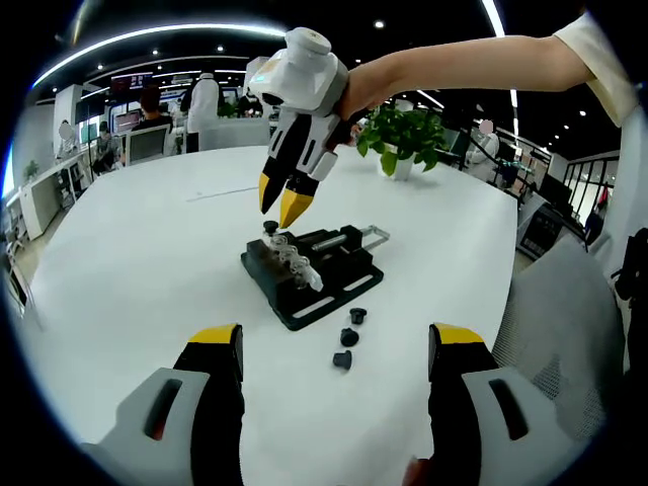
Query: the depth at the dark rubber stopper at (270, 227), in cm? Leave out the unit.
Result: 24.6
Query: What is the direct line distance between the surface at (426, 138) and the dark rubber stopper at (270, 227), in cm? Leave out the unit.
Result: 65.4
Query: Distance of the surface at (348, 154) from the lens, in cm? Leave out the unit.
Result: 110.7
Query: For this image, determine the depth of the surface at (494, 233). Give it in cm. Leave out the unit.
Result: 51.3
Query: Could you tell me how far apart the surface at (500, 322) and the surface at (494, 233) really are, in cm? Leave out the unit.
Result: 40.7
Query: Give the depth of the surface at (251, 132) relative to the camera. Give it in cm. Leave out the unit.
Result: 112.2
